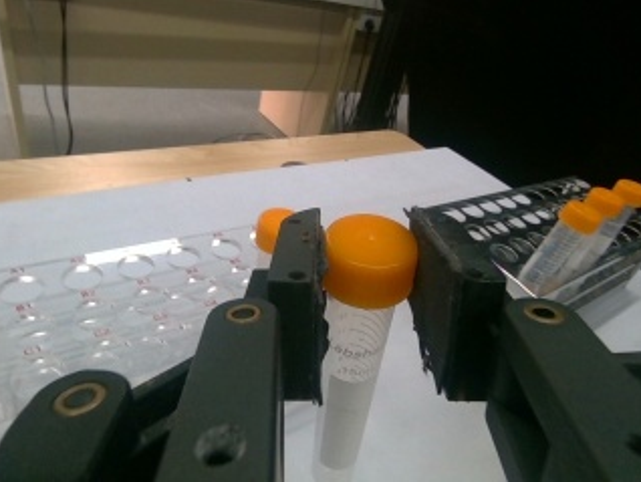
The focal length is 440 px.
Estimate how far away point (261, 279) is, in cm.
9.3
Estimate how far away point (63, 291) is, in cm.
19.1
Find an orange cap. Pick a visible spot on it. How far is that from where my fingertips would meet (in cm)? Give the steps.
Where the fingertips would meet: pixel (360, 264), depth ≈ 11.2 cm
Orange cap: pixel (371, 251), depth ≈ 10.0 cm
Forward = object depth - fingertip depth = 10.0 - 11.2 = -1.2 cm
Right of the fingertips ≈ 0.2 cm
Down from the fingertips ≈ -0.4 cm
Distance = √(forward² + right² + down²) = √((-1.2)² + 0.2² + (-0.4)²) = 1.3 cm
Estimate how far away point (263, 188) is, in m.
0.433
